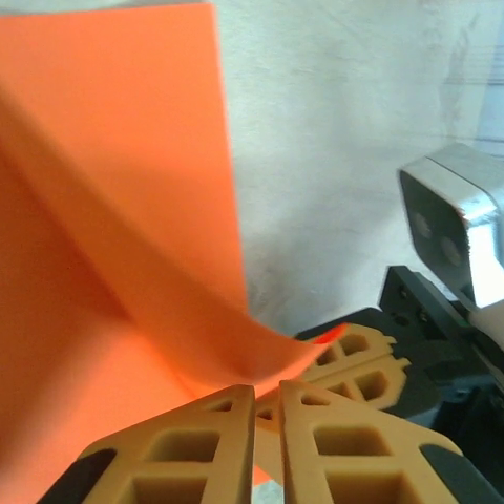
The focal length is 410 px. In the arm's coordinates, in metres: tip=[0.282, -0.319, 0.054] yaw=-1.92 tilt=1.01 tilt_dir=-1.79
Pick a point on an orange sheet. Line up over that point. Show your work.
Orange sheet: pixel (98, 105)
Where the gripper would land: (154, 350)
Error right in the image ~ -0.008 m
Error up in the image ~ 0.063 m
Image right, in the arm's axes = (cos(yaw), sin(yaw)) = (cos(-1.92), sin(-1.92)) = (-0.342, -0.940)
Image up, in the arm's axes = (-sin(yaw), cos(yaw)) = (0.940, -0.342)
Move = error right * image right + error up * image up = -0.008 * (-0.342, -0.940) + 0.063 * (0.940, -0.342) = (0.062, -0.014) m
New position = tip + move = (0.282, -0.319) + (0.062, -0.014) = (0.344, -0.333) m
Length of the move = sqrt(0.062**2 + (-0.014)**2) = 0.064 m
Already lined up (within 0.02 m)? 0.064 >= 0.02, so no
